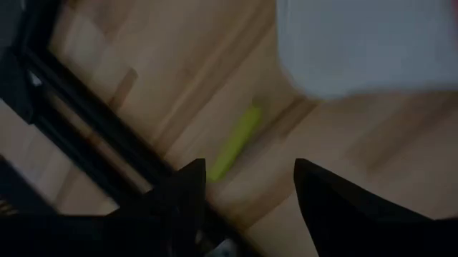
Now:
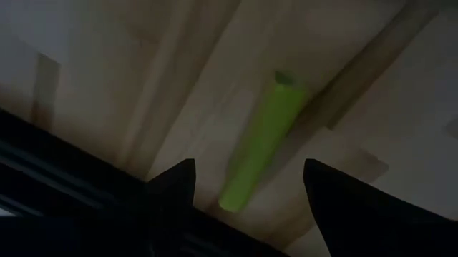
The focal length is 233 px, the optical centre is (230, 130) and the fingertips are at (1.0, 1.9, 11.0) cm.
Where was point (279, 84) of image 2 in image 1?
[252, 107]
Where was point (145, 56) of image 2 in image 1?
[185, 81]
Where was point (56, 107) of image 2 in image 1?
[124, 102]
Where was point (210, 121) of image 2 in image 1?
[214, 123]
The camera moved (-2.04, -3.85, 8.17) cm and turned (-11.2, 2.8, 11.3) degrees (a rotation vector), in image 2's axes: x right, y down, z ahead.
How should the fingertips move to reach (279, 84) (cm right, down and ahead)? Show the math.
Same point in image 1: (252, 107)
Lens distortion: small
With the camera's turn undone = (252, 107) rotated by (11.2, -2.8, -11.3) degrees = (232, 57)
Parallax in x = 232 - 279 = -47 px
Pixels from centre = 232 - 230 = 2 px
Depth = (focal length * move right - pixels from centre * move ahead) / parallax = (233 * (-2.04) - 2 * 8.17) / (-47) = (-475.32 - 16.34) / (-47) = -491.66 / (-47) = 10.5 cm
Right of the camera = (x - centre x) * depth / focal length = (279 - 230) * 10.5 / 233 = 2.2 cm
Down from the camera = (y - centre y) * depth / focal length = (84 - 130) * 10.5 / 233 = -2.1 cm
From the fingertips = (right, down, depth) - fingertips = (2.2, -2.1, 10.5) - (1.0, 1.9, 11.0) = (1.2, -4.0, -0.5) cm
Between the fingers? no
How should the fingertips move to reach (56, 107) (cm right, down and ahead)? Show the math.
Same point in image 1: (124, 102)
Lens distortion: small
With the camera's turn undone = (124, 102) rotated by (11.2, -2.8, -11.3) degrees = (98, 77)
Parallax in x = 98 - 56 = 42 px
Pixels from centre = 98 - 230 = -132 px
Depth = (focal length * move right - pixels from centre * move ahead) / parallax = (233 * (-2.04) - (-132) * 8.17) / 42 = (-475.32 - (-1078.44)) / 42 = 603.12 / 42 = 14.4 cm
Right of the camera ≈ -10.9 cm
Down from the camera ≈ -1.5 cm
From the fingertips = (right, down, depth) - fingertips = (-10.9, -1.5, 14.4) - (1.0, 1.9, 11.0) = (-11.9, -3.4, 3.4) cm
Between the fingers? no
